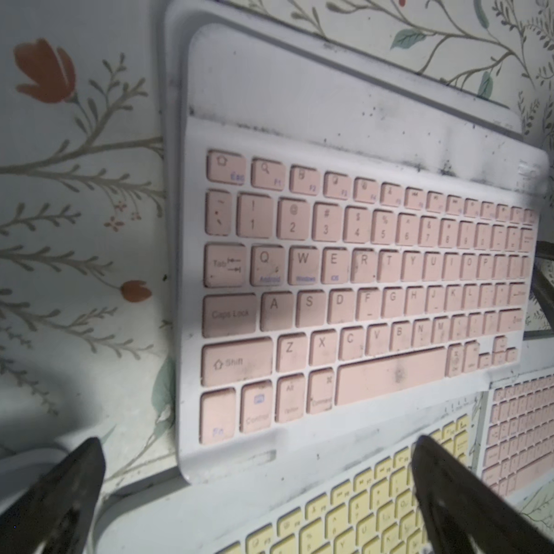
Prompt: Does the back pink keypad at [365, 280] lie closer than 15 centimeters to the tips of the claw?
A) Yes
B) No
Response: A) Yes

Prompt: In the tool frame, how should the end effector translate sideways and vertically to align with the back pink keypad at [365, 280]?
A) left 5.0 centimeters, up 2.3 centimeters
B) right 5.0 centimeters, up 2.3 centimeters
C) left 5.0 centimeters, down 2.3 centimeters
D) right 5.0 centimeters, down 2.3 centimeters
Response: B) right 5.0 centimeters, up 2.3 centimeters

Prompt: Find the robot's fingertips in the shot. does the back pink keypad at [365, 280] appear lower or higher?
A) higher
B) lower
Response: A) higher

